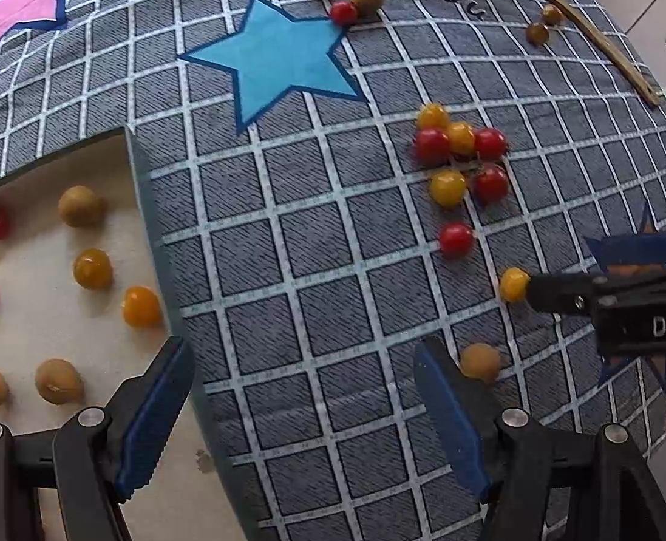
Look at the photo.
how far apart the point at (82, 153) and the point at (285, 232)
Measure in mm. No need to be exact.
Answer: 131
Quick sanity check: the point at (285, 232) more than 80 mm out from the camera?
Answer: yes
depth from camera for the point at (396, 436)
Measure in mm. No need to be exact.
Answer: 191
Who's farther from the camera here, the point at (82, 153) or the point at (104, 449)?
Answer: point at (82, 153)
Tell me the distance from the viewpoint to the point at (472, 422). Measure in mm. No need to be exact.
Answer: 77
